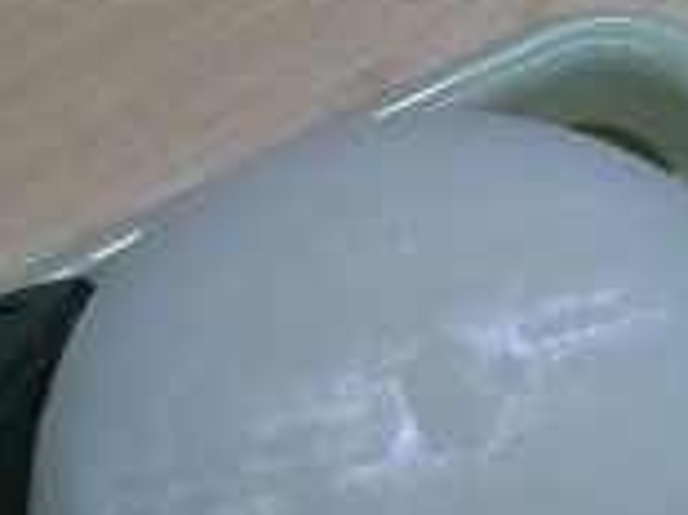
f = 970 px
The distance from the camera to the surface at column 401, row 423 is 0.068 m.
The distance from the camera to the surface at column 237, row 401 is 0.069 m.
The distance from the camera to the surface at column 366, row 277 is 0.073 m.
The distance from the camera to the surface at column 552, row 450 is 0.067 m.
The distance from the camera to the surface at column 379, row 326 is 0.071 m.
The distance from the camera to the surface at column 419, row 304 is 0.072 m.
